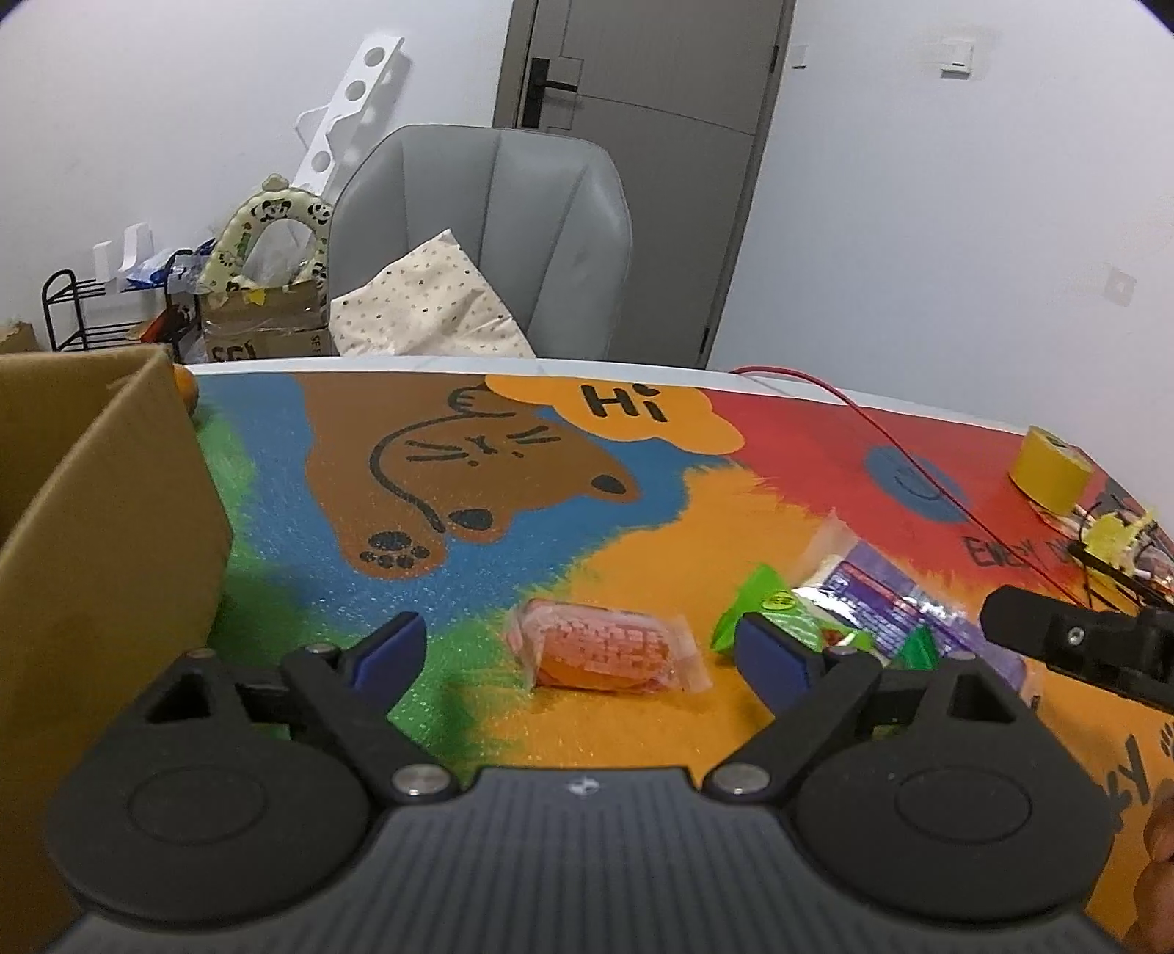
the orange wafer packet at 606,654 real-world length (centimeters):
7.1
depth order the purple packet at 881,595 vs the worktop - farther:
purple packet
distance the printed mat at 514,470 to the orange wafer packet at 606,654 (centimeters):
12.9
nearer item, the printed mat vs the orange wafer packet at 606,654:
orange wafer packet
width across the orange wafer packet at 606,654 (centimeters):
2.9
